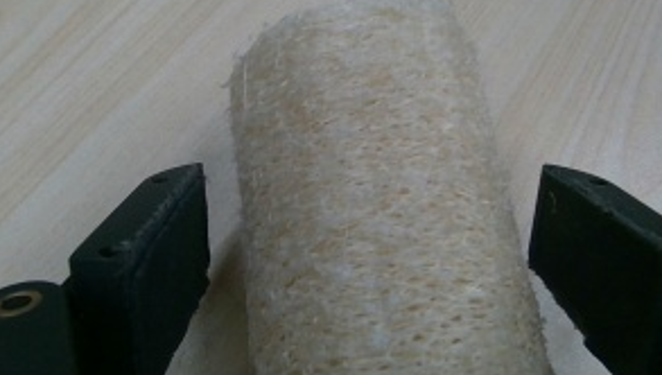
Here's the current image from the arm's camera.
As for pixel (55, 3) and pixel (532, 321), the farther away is pixel (55, 3).
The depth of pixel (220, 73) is 130 mm.
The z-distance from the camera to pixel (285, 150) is 78 mm.
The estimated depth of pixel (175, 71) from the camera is 130 mm.
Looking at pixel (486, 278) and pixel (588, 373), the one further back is pixel (588, 373).
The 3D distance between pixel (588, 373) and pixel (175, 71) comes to 124 mm.
